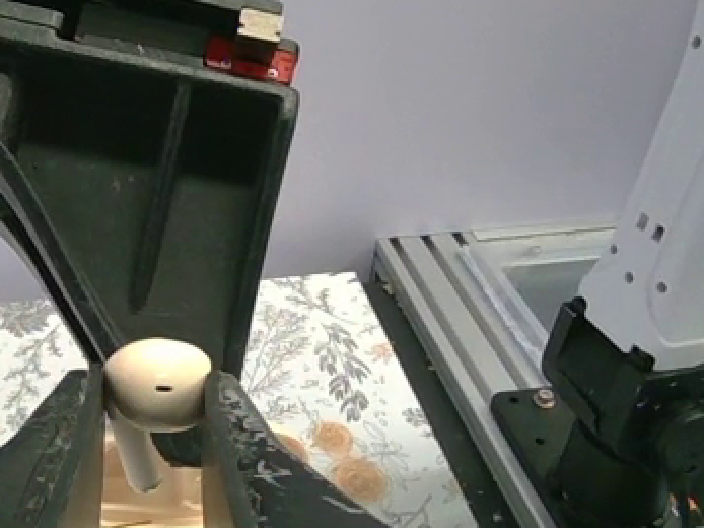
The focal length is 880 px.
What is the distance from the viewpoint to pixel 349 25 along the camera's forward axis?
0.703 meters

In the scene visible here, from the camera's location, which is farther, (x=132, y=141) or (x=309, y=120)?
(x=309, y=120)

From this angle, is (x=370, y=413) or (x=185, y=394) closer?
(x=185, y=394)

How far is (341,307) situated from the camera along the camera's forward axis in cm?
74.0

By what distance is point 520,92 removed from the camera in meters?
0.786

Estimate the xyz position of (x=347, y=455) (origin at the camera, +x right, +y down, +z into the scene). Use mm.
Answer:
(-5, 130, 603)

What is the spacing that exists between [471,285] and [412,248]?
2.73 inches

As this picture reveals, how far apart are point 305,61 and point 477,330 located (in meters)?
0.254

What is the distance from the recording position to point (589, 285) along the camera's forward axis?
0.511 m

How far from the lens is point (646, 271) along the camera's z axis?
1.549 ft

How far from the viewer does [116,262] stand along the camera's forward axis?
17.5cm

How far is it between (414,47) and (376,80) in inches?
1.52

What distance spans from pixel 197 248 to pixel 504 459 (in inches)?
18.63

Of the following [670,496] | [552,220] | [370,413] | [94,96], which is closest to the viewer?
[94,96]

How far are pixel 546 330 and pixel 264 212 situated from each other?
58.4cm

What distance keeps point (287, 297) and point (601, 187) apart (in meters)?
0.328

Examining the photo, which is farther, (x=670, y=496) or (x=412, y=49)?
(x=412, y=49)

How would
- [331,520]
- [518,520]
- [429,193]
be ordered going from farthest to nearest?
[429,193] → [518,520] → [331,520]

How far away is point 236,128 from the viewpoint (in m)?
0.185

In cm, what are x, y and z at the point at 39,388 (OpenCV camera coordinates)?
(-23.2, 9.3, 62.0)

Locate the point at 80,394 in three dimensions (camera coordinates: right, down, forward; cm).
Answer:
(-3.9, 1.9, 12.1)

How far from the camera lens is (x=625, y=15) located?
77.3 cm

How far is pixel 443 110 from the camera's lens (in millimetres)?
773
